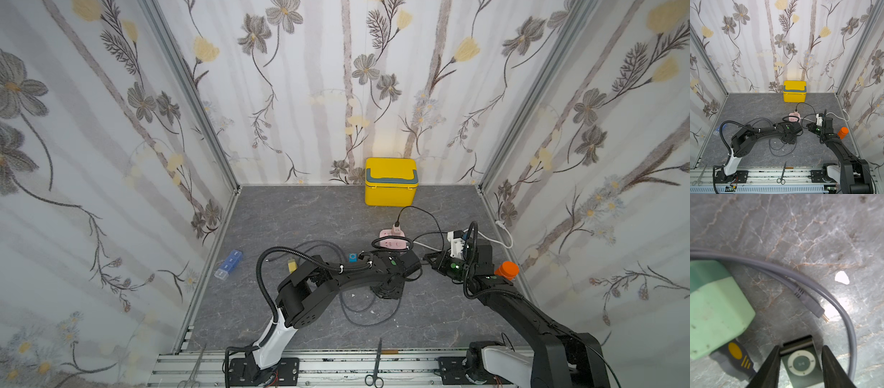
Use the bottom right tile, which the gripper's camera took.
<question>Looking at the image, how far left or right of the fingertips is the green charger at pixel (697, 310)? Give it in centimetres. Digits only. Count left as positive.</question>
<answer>5.5</answer>
